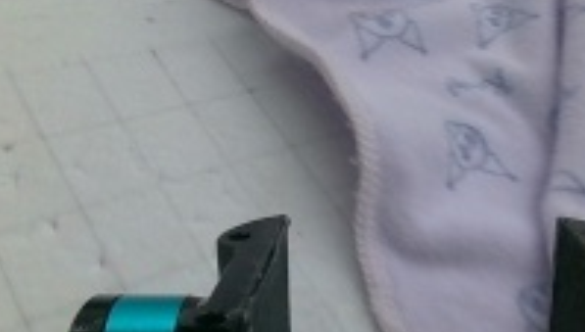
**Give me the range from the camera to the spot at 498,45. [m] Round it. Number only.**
0.23

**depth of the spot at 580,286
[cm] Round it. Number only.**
9

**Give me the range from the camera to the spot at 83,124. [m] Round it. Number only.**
0.17

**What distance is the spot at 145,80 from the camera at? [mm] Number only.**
189

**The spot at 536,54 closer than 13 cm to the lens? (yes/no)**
No.

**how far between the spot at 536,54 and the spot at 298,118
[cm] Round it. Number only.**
10

